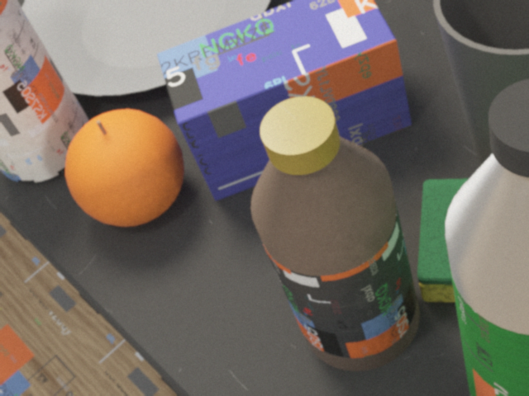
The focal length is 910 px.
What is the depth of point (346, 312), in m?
0.417
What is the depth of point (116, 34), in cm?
66.4
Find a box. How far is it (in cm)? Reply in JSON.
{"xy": [279, 68], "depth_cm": 50.3}
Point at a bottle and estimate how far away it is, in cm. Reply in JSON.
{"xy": [334, 238], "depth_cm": 37.7}
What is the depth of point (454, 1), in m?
0.468
